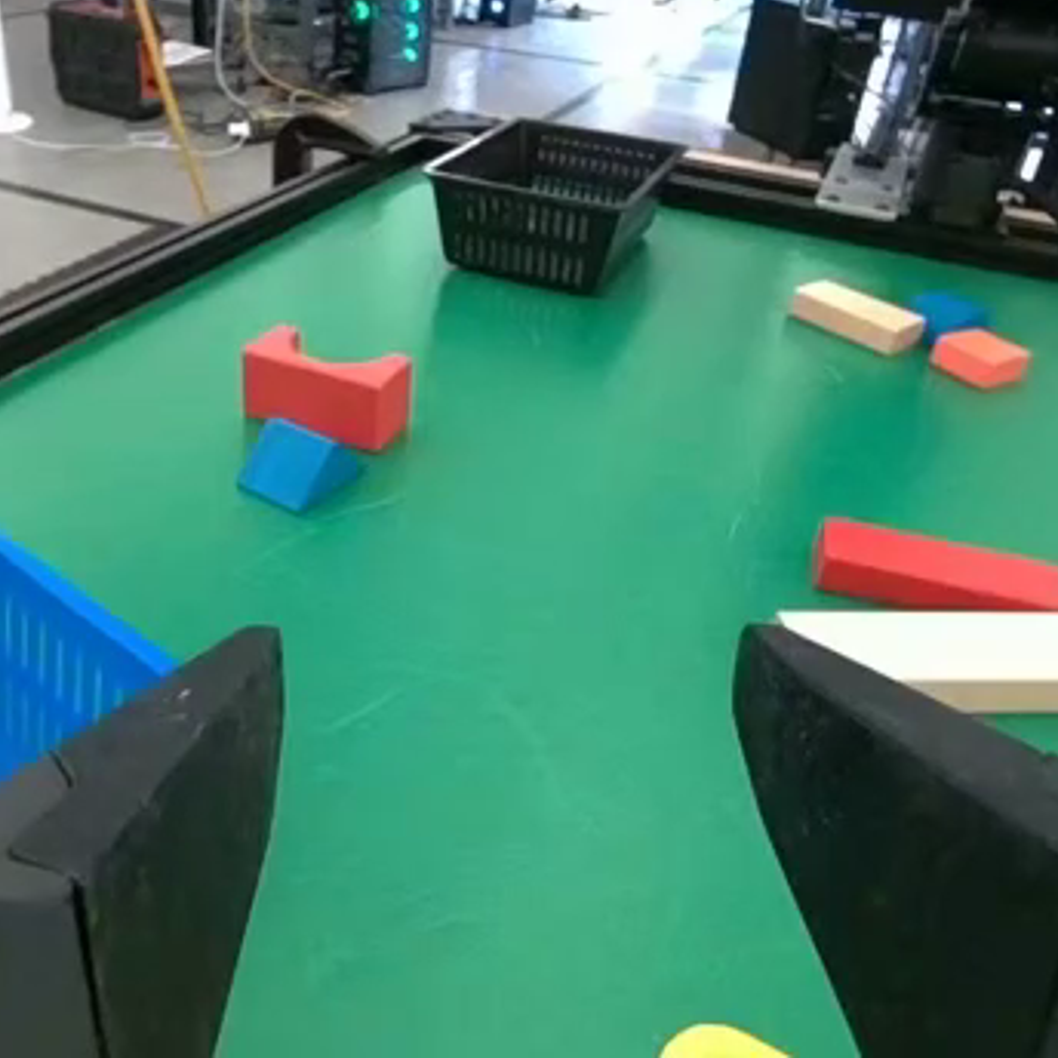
<question>How far are the blue block at [299, 469] and the red bar at [893, 567] from each other? A rough figure will do. Reply in plain English.</question>
<answer>They're about 20 cm apart.</answer>
<question>How far back from the lens is the blue block at [299, 469]? A rough figure will do. Reply in plain English.</question>
<answer>Roughly 35 cm.</answer>
<question>How wide is the blue block at [299, 469], for grasping purposes? A rough figure will do. Reply in plain English.</question>
<answer>It measures about 3 cm.</answer>
<question>How far does the camera sit from the red bar at [893, 567]? A rough figure will do. Reply in plain English.</question>
<answer>Depth: 32 cm.</answer>
<question>How far into the scene is the red arch block at [349, 398], counting from the camera? A rough figure will do. Reply in plain English.</question>
<answer>The depth is 38 cm.</answer>
